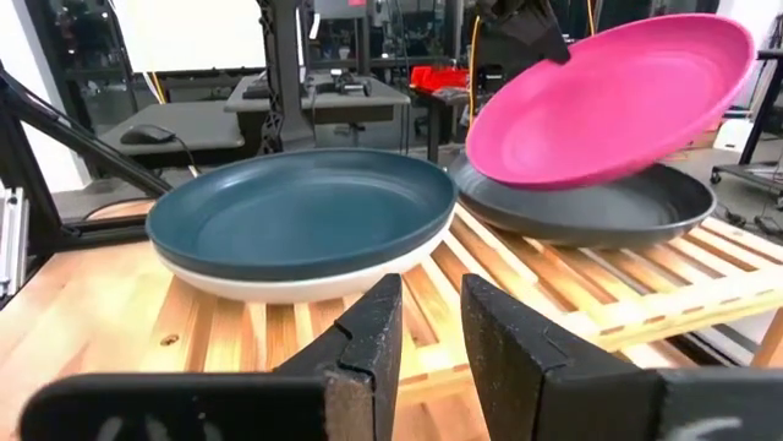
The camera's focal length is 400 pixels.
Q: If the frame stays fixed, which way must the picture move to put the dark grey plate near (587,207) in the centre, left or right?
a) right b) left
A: b
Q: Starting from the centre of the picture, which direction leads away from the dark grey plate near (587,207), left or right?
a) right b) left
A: b
